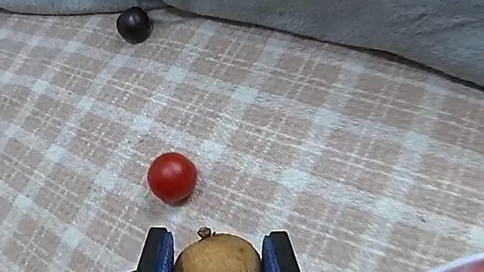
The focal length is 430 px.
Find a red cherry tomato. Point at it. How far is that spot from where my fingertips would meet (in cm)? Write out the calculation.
Where the fingertips would meet: at (216, 252), depth: about 12.9 cm
Red cherry tomato: at (172, 176), depth: about 21.1 cm
Ahead = object depth - fingertip depth = 21.1 - 12.9 = 8.2 cm
Right of the fingertips: about -2.1 cm
Down from the fingertips: about -1.5 cm
Straight-line distance = sqrt(ahead^2 + right^2 + down^2) = sqrt(8.2^2 + (-2.1)^2 + (-1.5)^2) = 8.6 cm
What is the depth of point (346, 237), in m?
0.190
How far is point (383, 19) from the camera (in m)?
0.205
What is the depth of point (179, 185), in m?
0.212
